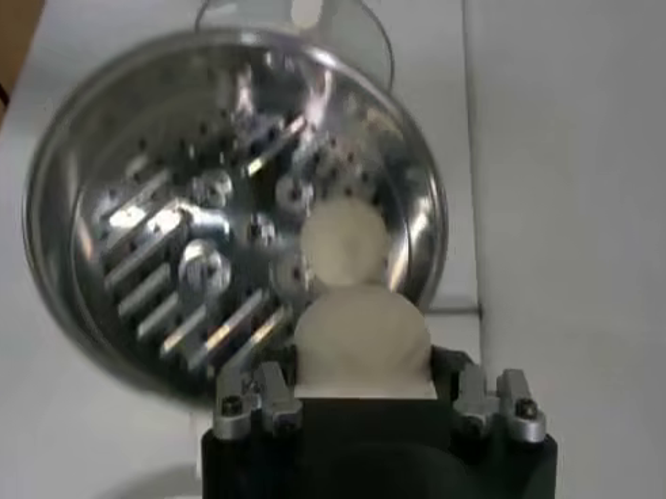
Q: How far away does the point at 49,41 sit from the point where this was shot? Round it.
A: roughly 57 cm
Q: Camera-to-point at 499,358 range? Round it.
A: roughly 53 cm
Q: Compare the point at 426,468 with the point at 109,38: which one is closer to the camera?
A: the point at 426,468
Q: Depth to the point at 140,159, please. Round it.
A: roughly 39 cm
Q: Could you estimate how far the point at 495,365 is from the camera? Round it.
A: roughly 53 cm
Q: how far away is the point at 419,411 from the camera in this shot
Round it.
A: roughly 16 cm
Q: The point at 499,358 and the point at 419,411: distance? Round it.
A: roughly 41 cm
